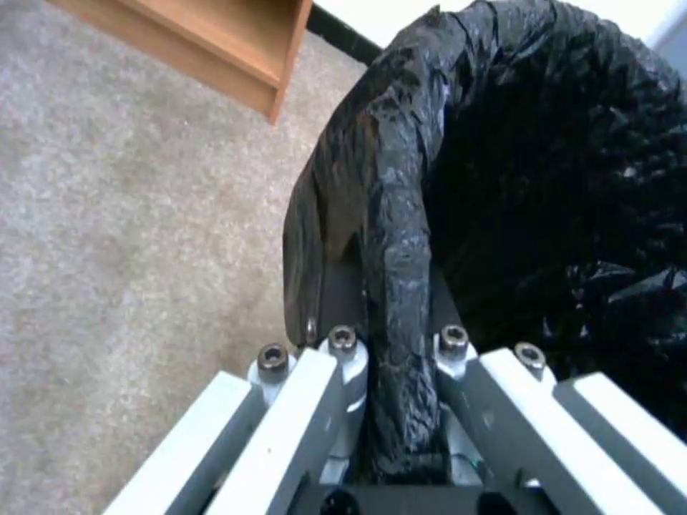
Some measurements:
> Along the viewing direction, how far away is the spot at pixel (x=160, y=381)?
356 millimetres
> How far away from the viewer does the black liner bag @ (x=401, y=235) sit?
101 millimetres
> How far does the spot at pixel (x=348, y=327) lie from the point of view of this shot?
97 millimetres
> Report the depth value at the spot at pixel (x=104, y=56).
507 millimetres
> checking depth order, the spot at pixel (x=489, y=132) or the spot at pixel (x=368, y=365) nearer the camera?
The spot at pixel (x=368, y=365)
